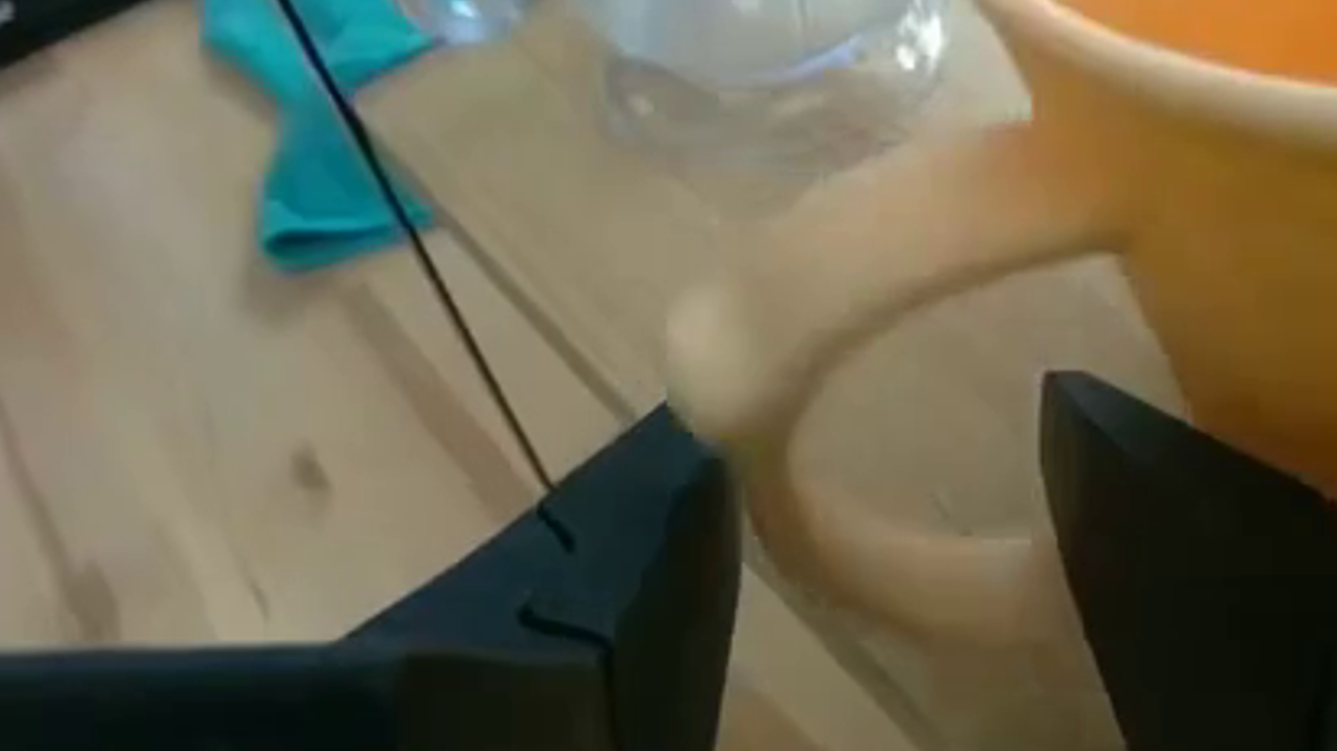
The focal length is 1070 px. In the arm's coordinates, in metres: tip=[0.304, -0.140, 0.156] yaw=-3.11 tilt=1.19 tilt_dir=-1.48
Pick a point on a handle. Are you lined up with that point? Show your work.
Handle: at (977, 206)
Spot straight below the gripper: (920, 420)
Error right in the picture ≈ 0.007 m
Error up in the picture ≈ -0.007 m (measured parallel to the ground, though from here the point appears above the landing spot)
Picture right, in the arm's axes = (cos(yaw), sin(yaw)) = (cos(-3.11), sin(-3.11)) = (-1.000, -0.032)
Picture up, in the arm's axes = (-sin(yaw), cos(yaw)) = (0.032, -1.000)
Move = error right × picture right + error up × picture up = 0.007 × (-1.000, -0.032) + (-0.007) × (0.032, -1.000) = (-0.007, 0.007) m
New position = tip + move = (0.304, -0.140) + (-0.007, 0.007) = (0.297, -0.133) m
Distance to move = √((-0.007)² + 0.007²) = 0.010 m
Lined up (within 0.02 m)? 0.010 < 0.02, so yes
